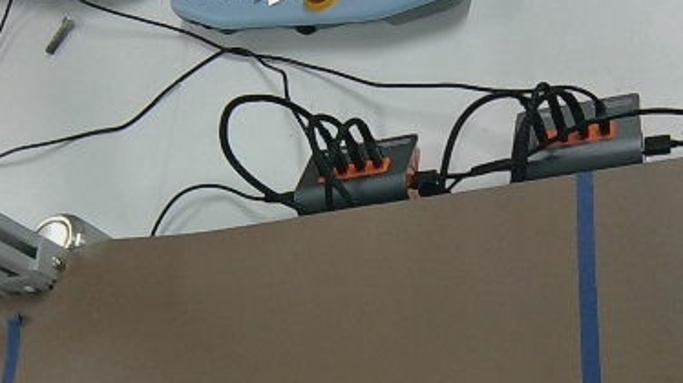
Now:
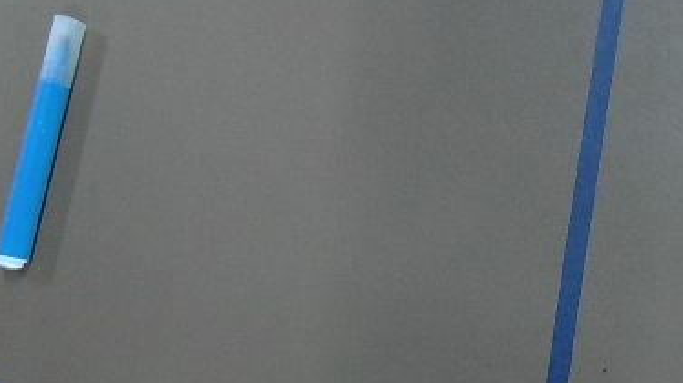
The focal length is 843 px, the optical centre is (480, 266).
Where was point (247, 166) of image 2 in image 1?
out of view
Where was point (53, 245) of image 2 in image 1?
out of view
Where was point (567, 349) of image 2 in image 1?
out of view
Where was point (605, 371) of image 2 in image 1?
out of view
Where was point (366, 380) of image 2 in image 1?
out of view
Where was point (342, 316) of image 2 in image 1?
out of view
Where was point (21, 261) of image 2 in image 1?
out of view
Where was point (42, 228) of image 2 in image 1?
out of view
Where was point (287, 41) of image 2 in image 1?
out of view
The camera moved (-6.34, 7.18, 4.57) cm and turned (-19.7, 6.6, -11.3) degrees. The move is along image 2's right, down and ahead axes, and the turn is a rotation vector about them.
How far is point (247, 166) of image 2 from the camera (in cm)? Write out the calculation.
Match in image 1: out of view, so can't triangulate
Estimated depth ≈ 42.4 cm
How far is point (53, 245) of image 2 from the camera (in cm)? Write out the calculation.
Match in image 1: out of view, so can't triangulate
Estimated depth ≈ 43.7 cm
